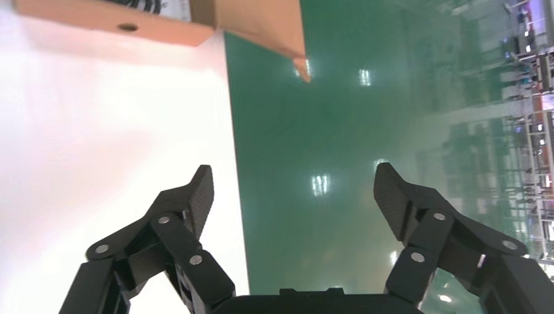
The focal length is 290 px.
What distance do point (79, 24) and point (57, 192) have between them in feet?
0.535

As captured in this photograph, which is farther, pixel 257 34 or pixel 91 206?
pixel 257 34

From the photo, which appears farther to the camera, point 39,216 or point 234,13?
point 234,13

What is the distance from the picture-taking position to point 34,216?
247mm

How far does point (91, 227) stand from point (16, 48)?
0.172 meters

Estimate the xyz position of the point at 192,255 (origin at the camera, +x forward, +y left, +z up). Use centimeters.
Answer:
(8.7, 2.6, -2.9)

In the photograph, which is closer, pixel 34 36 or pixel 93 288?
pixel 93 288

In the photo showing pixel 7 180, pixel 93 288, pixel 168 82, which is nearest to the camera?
pixel 93 288

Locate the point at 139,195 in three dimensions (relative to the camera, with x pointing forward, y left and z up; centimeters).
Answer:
(30.9, 15.2, -3.8)

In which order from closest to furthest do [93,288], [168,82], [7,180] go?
1. [93,288]
2. [7,180]
3. [168,82]

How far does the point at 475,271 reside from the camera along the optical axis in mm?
96

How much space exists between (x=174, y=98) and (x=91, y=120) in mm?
95

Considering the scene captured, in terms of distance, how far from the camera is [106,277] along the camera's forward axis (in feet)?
0.266

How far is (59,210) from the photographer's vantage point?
259 mm

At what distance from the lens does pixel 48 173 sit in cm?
25.5

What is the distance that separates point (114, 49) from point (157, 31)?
4.9 cm

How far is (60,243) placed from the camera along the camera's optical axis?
0.845 feet

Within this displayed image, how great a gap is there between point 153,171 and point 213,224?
0.101 meters

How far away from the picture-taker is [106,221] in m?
0.285

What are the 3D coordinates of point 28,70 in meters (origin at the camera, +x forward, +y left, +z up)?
(0.252, 0.223, 0.080)

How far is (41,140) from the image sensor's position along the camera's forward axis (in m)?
0.254

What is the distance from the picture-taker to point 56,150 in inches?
10.29

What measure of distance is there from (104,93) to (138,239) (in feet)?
0.831
